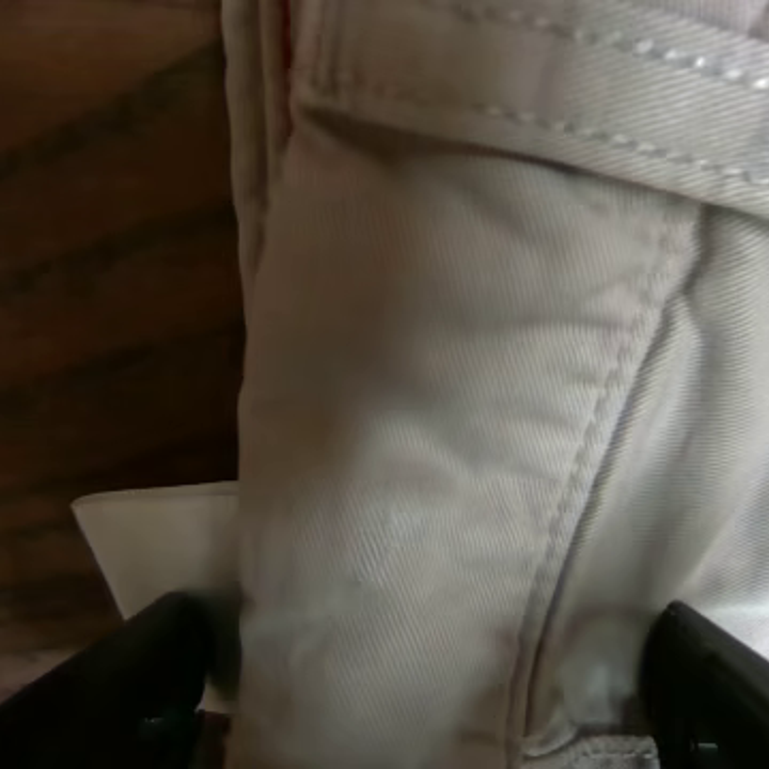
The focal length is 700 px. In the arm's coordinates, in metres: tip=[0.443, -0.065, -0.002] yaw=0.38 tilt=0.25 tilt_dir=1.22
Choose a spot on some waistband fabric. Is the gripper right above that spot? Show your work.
Waistband fabric: at (428, 426)
Spot straight below the gripper: (422, 631)
Offset right in the picture: about -0.002 m
Offset up in the picture: about 0.034 m
Picture right, in the arm's axes = (cos(yaw), sin(yaw)) = (cos(0.38), sin(0.38)) = (0.929, 0.371)
Picture up, in the arm's axes = (-sin(yaw), cos(yaw)) = (-0.371, 0.929)
Move = offset right * picture right + offset up * picture up = -0.002 * (0.929, 0.371) + 0.034 * (-0.371, 0.929) = (-0.014, 0.031) m
Target = tip + move = (0.443, -0.065) + (-0.014, 0.031) = (0.429, -0.034) m
Distance to move = sqrt((-0.014)^2 + 0.031^2) = 0.034 m
Lined up (within 0.02 m)? 0.034 >= 0.02, so no
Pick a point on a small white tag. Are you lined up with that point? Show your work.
Small white tag: at (159, 543)
Spot straight below the gripper: (422, 631)
Offset right in the picture: about -0.034 m
Offset up in the picture: about 0.014 m
Picture right, in the arm's axes = (cos(yaw), sin(yaw)) = (cos(0.38), sin(0.38)) = (0.929, 0.371)
Picture up, in the arm's axes = (-sin(yaw), cos(yaw)) = (-0.371, 0.929)
Move = offset right * picture right + offset up * picture up = -0.034 * (0.929, 0.371) + 0.014 * (-0.371, 0.929) = (-0.037, 0.000) m
Target = tip + move = (0.443, -0.065) + (-0.037, 0.000) = (0.406, -0.065) m
Distance to move = sqrt((-0.037)^2 + 0.000^2) = 0.037 m
Lined up (within 0.02 m)? 0.037 >= 0.02, so no
